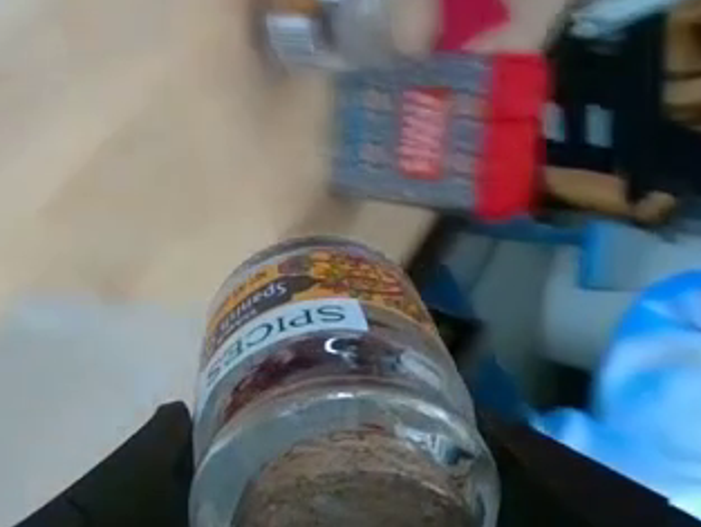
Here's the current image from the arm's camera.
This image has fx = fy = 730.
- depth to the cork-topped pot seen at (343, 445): 8.0 cm
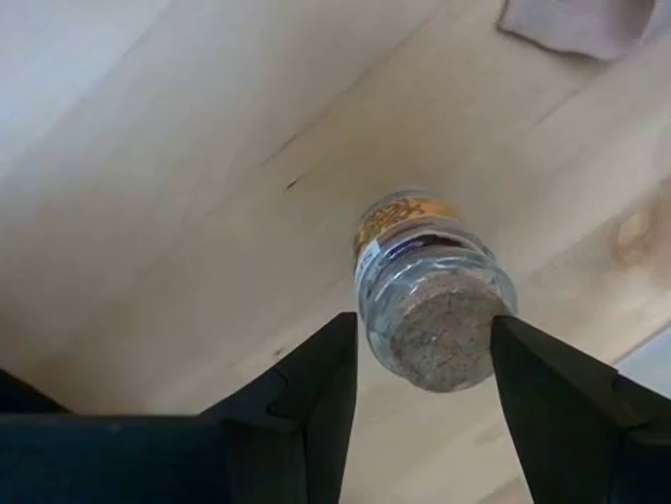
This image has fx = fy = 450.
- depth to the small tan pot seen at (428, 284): 10.2 cm
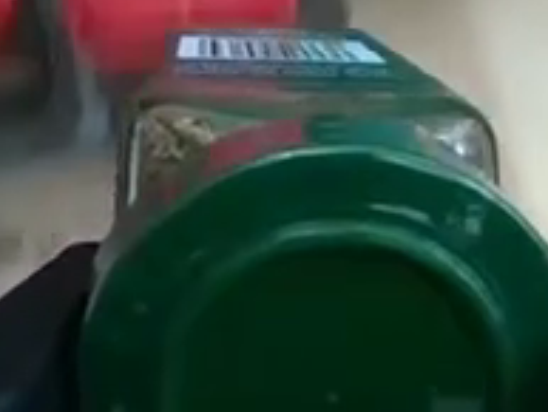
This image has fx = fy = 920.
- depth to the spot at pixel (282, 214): 8.0 cm
